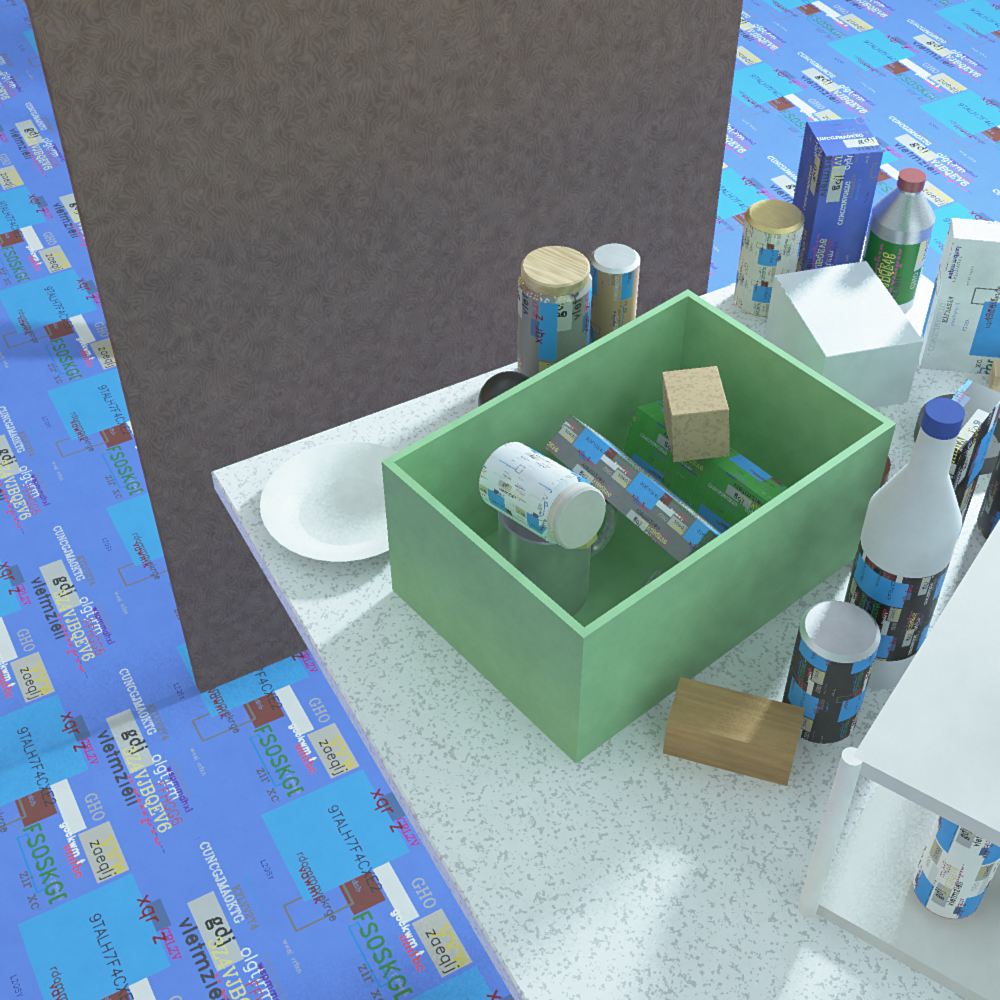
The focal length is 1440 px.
Q: From where this photo was taken, how far away is the can at x=831, y=669?
(1) 8.4 ft (2) 18.1 ft (3) 3.9 ft
A: 3
Q: From where this photo was taken, how far away is the box at x=631, y=489?
(1) 4.2 ft (2) 8.7 ft (3) 2.1 ft
A: 1
Q: From where this photo was taken, how far away is pixel x=715, y=435?
(1) 1.7 ft (2) 7.0 ft (3) 4.4 ft (4) 2.7 ft
A: 3
Q: From where this photo was taken, how far away is the bottle at x=900, y=237?
(1) 2.6 ft (2) 5.2 ft
A: 2
